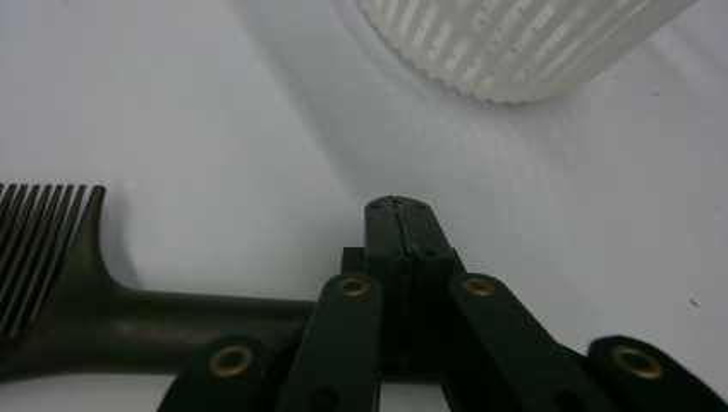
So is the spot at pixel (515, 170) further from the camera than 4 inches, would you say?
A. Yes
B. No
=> A. Yes
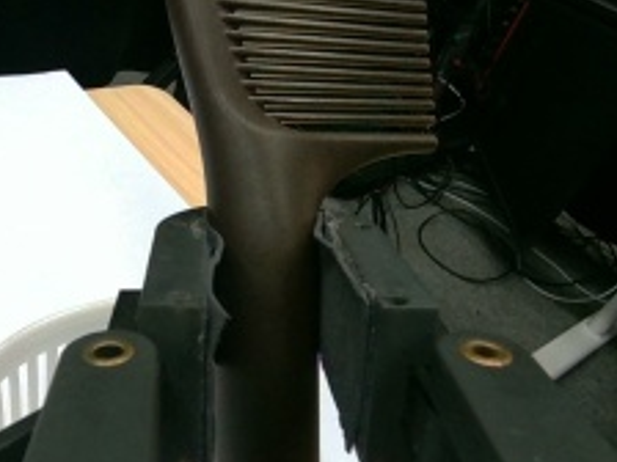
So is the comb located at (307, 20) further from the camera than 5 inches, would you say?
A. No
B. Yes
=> A. No
